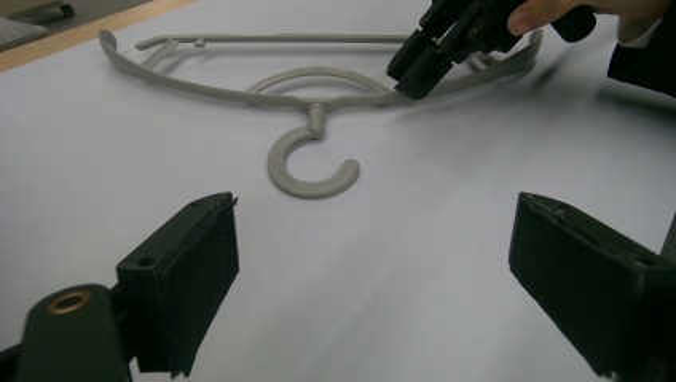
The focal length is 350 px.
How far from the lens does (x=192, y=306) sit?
0.072 m

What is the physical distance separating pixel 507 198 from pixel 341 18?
27.9cm

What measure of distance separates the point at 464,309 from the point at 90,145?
28.1cm

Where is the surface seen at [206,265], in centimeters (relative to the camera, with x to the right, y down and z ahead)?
(-3.0, 1.7, 7.8)

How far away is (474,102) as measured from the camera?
0.291 m

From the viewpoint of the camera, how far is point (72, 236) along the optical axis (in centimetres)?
20.9

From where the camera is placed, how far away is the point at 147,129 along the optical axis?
0.270 m

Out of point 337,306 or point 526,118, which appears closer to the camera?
point 337,306

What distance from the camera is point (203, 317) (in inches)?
3.05

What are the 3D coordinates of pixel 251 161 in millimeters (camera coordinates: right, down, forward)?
(-62, -21, 248)

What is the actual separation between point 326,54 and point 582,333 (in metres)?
0.319

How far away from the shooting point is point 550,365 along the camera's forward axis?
162 millimetres

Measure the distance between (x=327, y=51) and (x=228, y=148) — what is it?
0.156 meters

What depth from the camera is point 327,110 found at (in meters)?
0.283

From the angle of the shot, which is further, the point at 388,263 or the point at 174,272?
the point at 388,263

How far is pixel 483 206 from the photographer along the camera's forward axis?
0.222m

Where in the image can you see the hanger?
(311,96)

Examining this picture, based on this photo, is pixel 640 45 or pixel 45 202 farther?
pixel 640 45
